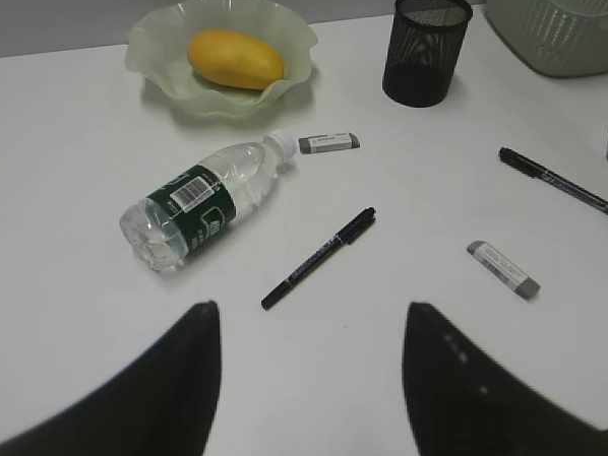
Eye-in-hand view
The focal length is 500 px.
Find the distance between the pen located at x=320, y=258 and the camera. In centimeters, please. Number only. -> 42.5
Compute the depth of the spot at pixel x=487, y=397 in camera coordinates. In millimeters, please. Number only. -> 79
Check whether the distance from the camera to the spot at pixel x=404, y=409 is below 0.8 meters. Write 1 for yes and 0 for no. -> 1
